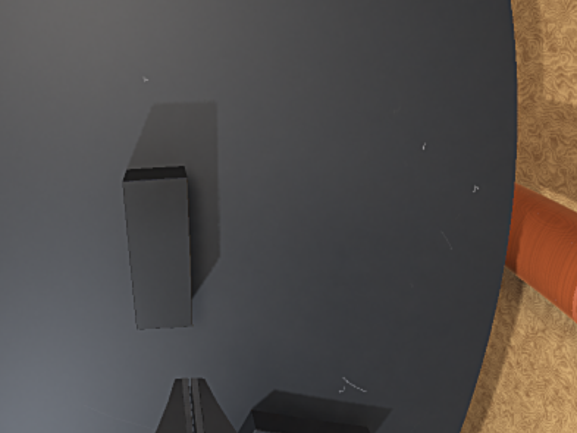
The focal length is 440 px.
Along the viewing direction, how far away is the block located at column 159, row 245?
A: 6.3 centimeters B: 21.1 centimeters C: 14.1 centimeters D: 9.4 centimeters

B

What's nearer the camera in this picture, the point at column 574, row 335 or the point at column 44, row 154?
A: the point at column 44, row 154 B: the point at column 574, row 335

A

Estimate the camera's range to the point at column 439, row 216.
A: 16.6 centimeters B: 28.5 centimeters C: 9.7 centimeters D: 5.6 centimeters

B

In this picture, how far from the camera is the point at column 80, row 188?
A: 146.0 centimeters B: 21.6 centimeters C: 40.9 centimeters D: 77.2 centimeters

B

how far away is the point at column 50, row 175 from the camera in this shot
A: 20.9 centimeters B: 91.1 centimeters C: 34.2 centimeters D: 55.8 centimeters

A

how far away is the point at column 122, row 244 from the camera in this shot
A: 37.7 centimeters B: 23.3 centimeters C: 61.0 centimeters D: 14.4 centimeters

B

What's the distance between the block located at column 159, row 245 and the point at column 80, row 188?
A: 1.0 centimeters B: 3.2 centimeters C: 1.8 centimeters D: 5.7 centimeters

D

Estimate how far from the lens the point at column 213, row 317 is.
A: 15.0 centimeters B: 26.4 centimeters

B

